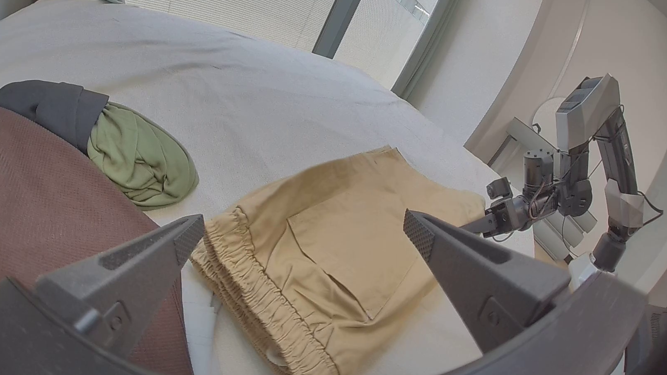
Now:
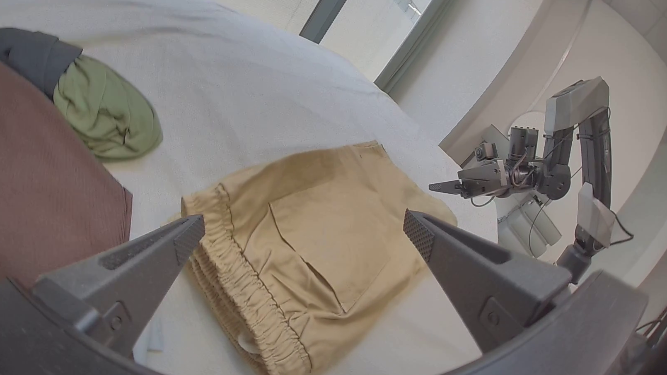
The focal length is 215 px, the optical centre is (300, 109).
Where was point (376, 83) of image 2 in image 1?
[393, 91]
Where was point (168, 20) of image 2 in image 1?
[186, 55]
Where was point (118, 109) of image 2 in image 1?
[154, 157]
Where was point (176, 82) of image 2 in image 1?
[203, 120]
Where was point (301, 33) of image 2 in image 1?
[314, 50]
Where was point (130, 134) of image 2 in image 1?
[168, 181]
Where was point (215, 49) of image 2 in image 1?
[235, 79]
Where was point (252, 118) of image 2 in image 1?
[280, 148]
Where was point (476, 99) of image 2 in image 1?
[496, 93]
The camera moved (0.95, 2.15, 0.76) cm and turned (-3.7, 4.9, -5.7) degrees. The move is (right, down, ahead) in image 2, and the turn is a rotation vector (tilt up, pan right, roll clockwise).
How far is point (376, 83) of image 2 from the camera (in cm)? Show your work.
Same point in image 1: (393, 91)
Lens distortion: small
Without the rotation = (393, 91) rotated by (3.7, -4.9, 5.7) degrees = (374, 86)
Disparity in y = 86 - 83 = 3 px, too small to triangulate
Estimated depth ≈ 204.0 cm
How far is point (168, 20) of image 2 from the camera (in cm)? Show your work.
Same point in image 1: (186, 55)
Lens distortion: too large to triangulate
Estimated depth ≈ 46.4 cm
